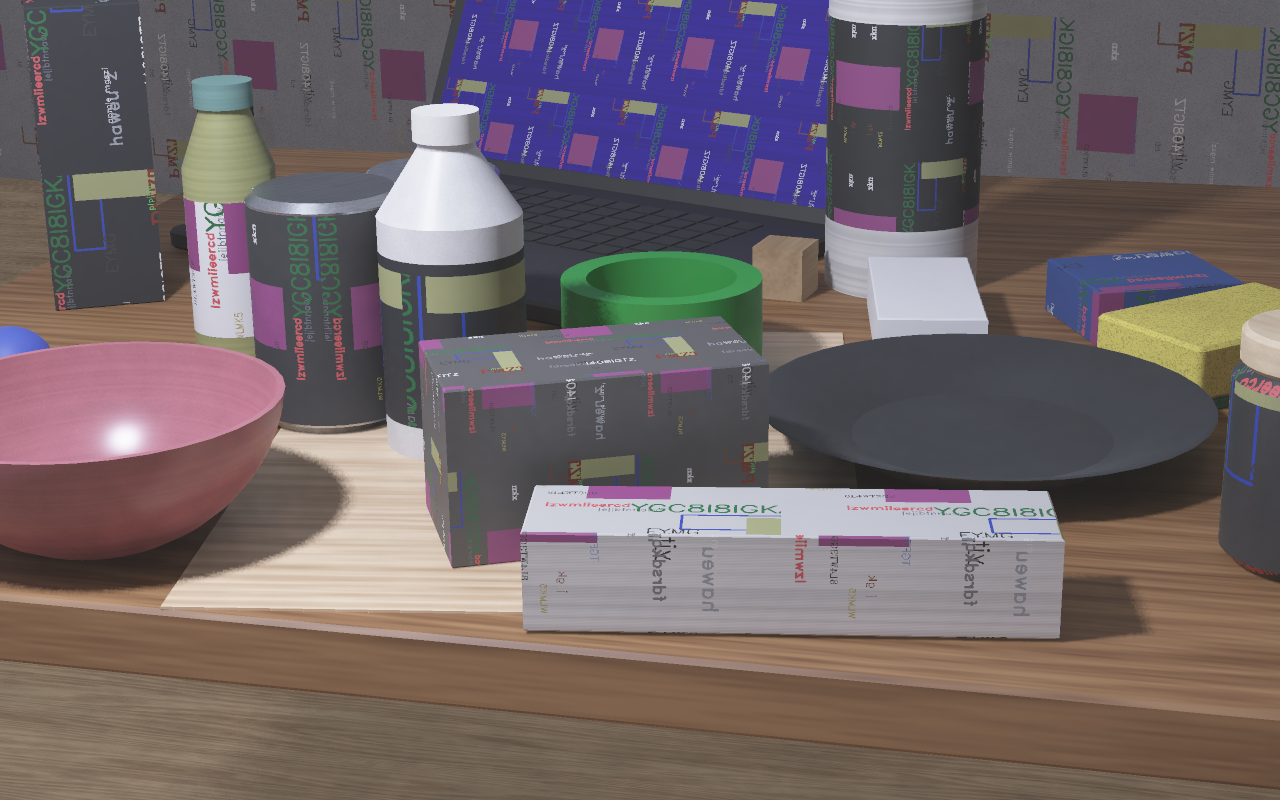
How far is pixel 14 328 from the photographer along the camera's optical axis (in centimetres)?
100.8

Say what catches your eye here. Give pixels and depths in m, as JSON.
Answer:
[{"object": "bottle", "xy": [218, 208], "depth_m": 1.062}]

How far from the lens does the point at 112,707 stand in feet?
7.59

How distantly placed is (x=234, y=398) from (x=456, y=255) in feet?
0.38

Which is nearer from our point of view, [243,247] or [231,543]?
[231,543]

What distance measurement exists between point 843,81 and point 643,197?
243 millimetres

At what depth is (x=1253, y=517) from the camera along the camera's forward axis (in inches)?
31.70

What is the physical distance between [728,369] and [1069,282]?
1.177 feet

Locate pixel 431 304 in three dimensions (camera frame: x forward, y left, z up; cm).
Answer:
(92.2, 9.1, 4.2)

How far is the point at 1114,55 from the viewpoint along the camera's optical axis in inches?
147.20

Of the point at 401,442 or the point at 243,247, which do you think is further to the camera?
the point at 243,247

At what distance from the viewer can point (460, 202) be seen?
3.004 feet

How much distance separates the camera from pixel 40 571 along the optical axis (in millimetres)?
836

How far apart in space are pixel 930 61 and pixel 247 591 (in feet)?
1.71

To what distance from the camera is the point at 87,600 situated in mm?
808

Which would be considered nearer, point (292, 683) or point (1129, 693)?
point (1129, 693)

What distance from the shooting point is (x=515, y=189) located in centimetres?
140.3

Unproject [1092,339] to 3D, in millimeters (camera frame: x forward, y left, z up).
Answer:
(1104, -238, 32)
